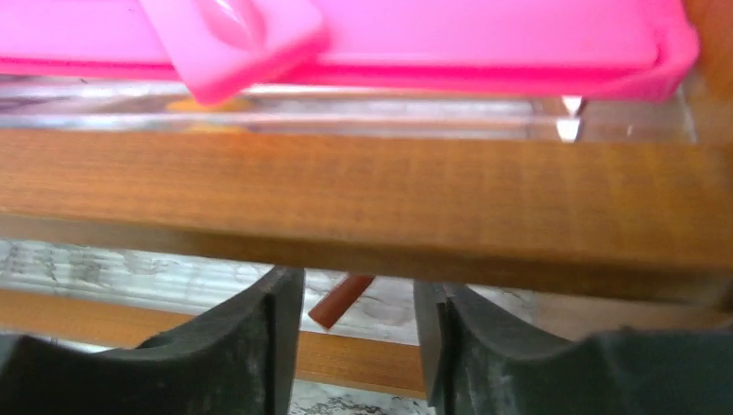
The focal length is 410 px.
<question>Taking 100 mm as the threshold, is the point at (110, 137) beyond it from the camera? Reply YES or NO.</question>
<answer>NO</answer>
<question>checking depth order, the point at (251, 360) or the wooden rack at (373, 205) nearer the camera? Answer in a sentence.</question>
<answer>Out of the point at (251, 360) and the wooden rack at (373, 205), closest to the camera is the wooden rack at (373, 205).</answer>
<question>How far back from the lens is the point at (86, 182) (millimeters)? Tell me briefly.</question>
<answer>The camera depth at the point at (86, 182) is 64 mm.</answer>
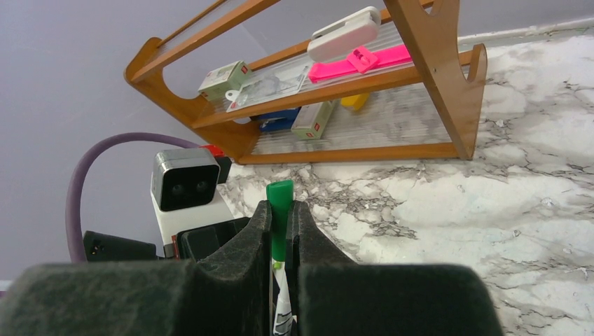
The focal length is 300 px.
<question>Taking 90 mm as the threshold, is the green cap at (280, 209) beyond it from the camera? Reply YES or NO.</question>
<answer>YES</answer>
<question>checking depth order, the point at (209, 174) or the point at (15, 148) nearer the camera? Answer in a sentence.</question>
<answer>Out of the point at (209, 174) and the point at (15, 148), closest to the camera is the point at (209, 174).</answer>
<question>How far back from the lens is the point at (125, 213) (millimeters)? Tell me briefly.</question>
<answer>The camera depth at the point at (125, 213) is 687 mm.</answer>
